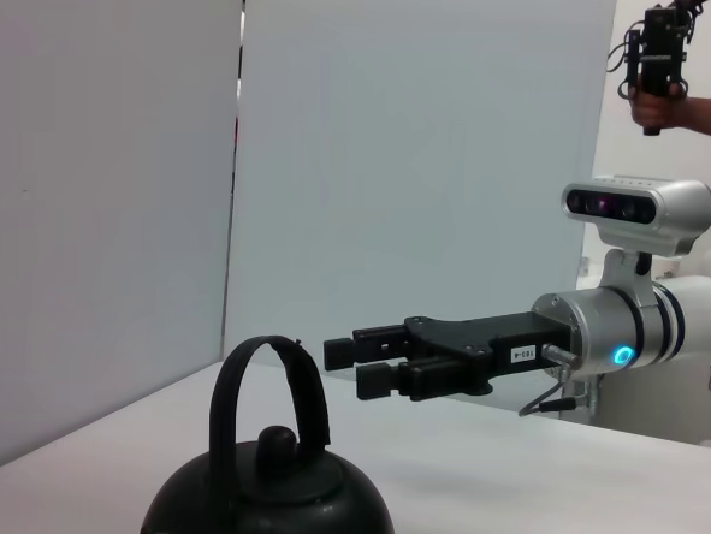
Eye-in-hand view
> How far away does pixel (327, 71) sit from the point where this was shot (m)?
0.820 m.
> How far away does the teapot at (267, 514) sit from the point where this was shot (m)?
0.348 m.
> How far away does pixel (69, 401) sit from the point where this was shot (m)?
0.627 m.
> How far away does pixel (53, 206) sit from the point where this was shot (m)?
0.576 m.
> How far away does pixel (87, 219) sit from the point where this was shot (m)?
0.617 m.
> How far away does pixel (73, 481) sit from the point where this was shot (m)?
0.543 m.
